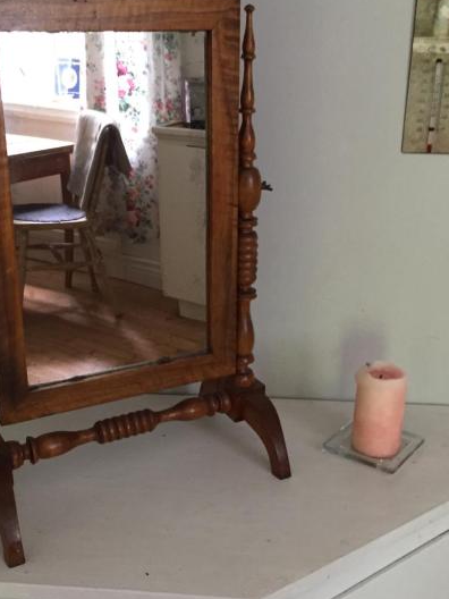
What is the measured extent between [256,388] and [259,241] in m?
0.28

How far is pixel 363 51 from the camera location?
1188mm

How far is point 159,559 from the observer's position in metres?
0.95

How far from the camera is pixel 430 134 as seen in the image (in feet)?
4.00

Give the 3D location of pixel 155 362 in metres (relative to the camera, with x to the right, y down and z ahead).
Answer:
(-0.10, 0.09, 1.07)

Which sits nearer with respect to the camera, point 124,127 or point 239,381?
point 124,127

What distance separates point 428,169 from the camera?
1246mm

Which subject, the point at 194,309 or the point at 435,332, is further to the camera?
the point at 435,332

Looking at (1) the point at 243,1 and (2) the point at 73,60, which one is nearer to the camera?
(2) the point at 73,60

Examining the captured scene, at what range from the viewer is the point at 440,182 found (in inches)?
49.2

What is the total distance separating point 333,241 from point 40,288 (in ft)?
1.81

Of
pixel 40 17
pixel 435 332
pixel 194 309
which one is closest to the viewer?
pixel 40 17

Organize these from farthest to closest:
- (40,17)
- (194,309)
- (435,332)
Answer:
(435,332), (194,309), (40,17)

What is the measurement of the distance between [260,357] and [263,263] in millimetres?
180

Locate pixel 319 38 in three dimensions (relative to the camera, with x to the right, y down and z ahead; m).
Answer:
(0.15, -0.41, 1.18)

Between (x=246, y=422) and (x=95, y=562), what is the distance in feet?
1.21

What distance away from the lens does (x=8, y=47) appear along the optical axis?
846mm

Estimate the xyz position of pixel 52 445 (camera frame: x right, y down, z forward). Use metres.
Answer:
(-0.24, 0.20, 1.02)

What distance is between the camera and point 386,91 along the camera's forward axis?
1.20 m

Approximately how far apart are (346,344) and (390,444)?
234 mm

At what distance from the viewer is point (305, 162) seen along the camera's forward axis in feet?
4.09

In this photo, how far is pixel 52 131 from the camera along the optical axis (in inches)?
36.1

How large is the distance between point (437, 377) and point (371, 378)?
0.26 metres
